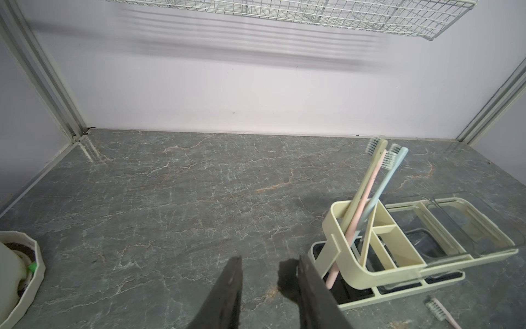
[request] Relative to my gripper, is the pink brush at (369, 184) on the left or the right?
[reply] I'd say right.
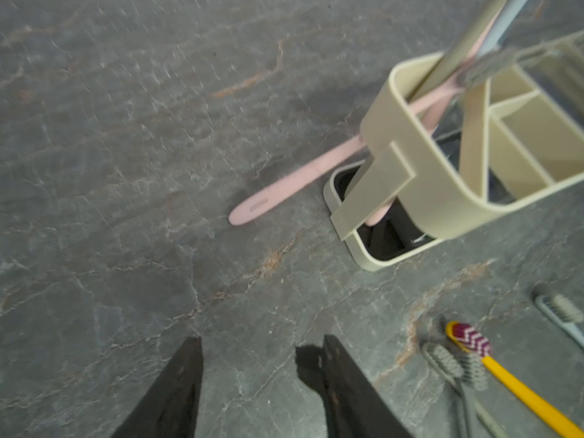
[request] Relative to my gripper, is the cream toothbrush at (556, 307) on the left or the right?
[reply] I'd say right.
